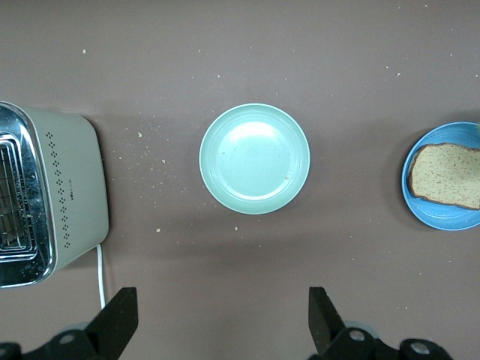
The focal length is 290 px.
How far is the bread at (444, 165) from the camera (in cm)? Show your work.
Actual span ≈ 10.8 cm
Edges: (444, 143), (444, 203)
Apparent span = 203 − 143 = 60 px
Depth = focal length × actual span / apparent span = 290 × 10.8 / 60 = 52.2 cm
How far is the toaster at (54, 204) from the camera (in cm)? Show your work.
Actual span ≈ 22.9 cm
Edges: (54, 112), (54, 271)
Apparent span = 271 − 112 = 159 px
Depth = focal length × actual span / apparent span = 290 × 22.9 / 159 = 41.8 cm
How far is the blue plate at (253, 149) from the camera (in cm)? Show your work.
Actual span ≈ 19.7 cm
Edges: (254, 103), (254, 214)
Apparent span = 214 − 103 = 111 px
Depth = focal length × actual span / apparent span = 290 × 19.7 / 111 = 51.5 cm
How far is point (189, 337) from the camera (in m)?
0.59
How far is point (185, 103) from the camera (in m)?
0.53
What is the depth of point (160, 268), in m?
0.57
